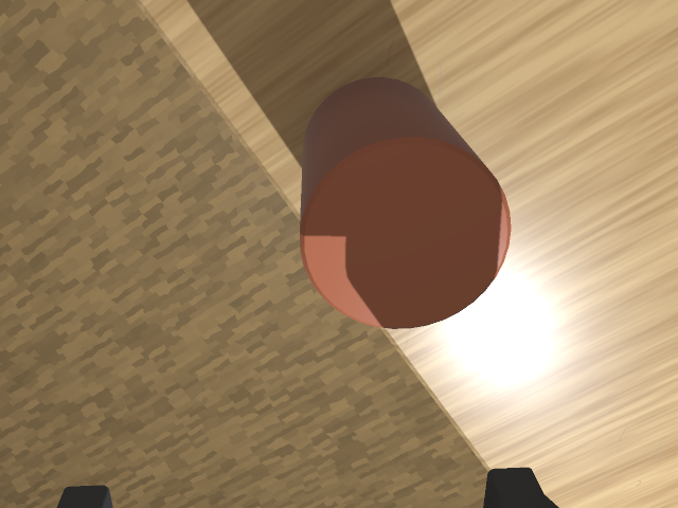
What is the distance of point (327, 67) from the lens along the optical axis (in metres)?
0.186

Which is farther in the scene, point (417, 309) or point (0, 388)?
point (0, 388)

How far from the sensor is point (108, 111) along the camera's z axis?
88.6 cm

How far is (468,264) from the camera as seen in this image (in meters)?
0.137

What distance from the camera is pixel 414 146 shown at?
12.6cm

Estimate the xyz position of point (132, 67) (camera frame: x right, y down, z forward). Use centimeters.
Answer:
(-28.9, -26.3, 86.1)

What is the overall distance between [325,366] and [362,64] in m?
0.941

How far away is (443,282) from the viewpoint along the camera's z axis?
139 mm

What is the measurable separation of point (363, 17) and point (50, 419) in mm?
1147

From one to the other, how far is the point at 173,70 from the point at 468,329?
2.469ft

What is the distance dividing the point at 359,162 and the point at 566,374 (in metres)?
0.151

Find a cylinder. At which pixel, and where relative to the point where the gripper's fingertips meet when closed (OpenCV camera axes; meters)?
(396, 209), offset (0.021, -0.066, -0.014)

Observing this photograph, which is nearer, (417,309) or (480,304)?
(417,309)

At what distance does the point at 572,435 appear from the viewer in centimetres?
25.1

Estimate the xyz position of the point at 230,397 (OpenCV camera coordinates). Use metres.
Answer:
(-0.195, 0.258, 1.114)

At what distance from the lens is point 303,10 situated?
0.588ft

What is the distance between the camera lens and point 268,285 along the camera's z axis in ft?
3.343
